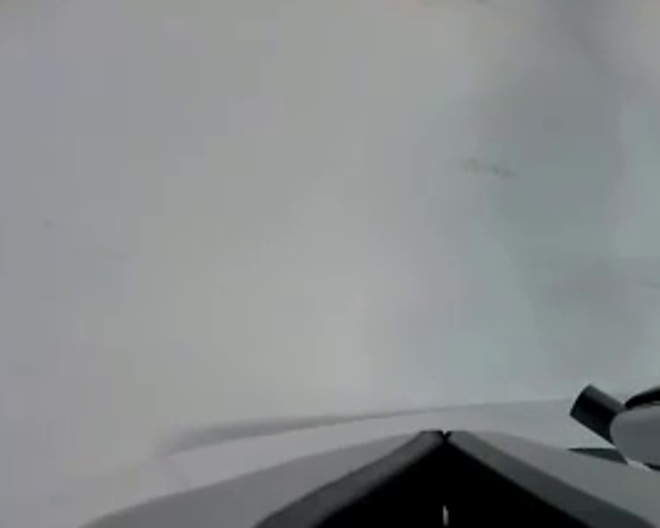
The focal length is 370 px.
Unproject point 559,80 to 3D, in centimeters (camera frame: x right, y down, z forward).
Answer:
(27.5, -23.6, 38.0)

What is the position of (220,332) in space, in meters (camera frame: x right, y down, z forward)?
(-0.140, 0.086, 0.489)

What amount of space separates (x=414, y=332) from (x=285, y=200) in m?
0.225

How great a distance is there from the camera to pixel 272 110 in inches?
17.23

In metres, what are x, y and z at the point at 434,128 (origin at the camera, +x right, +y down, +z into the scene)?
(0.118, -0.162, 0.415)

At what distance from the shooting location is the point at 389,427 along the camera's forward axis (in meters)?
0.434

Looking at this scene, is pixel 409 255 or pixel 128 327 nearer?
pixel 409 255

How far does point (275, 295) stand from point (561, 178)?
0.389 m

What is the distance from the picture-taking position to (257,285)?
0.473m

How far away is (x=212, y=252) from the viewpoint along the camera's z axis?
47.4cm

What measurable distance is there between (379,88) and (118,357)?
0.494 meters

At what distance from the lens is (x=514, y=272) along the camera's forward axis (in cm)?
43.0

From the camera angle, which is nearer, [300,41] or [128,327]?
[300,41]

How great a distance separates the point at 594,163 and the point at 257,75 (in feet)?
1.433

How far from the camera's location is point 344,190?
44.1 centimetres

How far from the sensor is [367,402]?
0.477m

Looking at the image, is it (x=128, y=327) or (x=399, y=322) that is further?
(x=128, y=327)

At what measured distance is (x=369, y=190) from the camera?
437 mm

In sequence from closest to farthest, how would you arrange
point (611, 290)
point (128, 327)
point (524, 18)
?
point (524, 18), point (611, 290), point (128, 327)

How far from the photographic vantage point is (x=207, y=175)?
1.511ft

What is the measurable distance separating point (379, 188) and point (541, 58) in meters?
0.266

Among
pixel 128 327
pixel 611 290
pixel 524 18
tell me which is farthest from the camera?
pixel 128 327

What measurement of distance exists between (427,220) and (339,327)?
0.557 ft
